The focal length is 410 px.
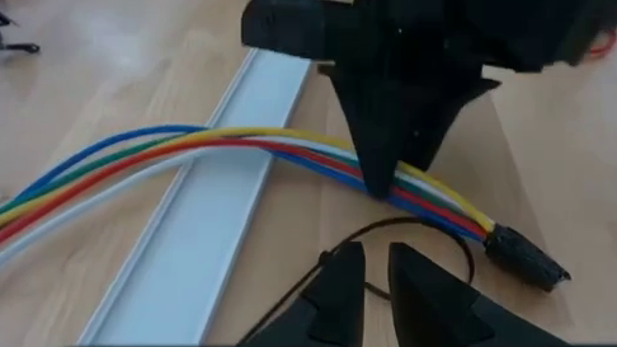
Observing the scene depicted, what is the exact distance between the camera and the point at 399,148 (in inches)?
8.32

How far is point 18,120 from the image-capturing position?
30.0 cm

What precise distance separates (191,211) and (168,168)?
4.1 cm

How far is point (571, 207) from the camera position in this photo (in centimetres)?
24.3

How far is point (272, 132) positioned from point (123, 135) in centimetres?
9.6

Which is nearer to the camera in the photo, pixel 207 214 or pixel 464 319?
pixel 464 319

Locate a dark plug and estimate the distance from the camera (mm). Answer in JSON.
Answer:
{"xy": [527, 258], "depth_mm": 200}

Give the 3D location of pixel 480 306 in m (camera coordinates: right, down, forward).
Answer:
(0.029, 0.023, 0.067)

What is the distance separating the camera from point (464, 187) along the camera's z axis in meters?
0.256

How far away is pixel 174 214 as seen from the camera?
241 millimetres

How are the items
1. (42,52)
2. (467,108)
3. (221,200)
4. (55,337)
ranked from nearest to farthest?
1. (55,337)
2. (221,200)
3. (467,108)
4. (42,52)

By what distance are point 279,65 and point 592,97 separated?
26.0cm

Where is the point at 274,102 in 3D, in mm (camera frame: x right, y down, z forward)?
(-24, -52, 310)

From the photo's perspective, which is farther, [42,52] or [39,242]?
[42,52]

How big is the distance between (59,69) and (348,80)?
0.855 feet

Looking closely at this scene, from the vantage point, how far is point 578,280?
0.208 m

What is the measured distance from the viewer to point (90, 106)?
0.310m

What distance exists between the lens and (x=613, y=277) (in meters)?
0.209
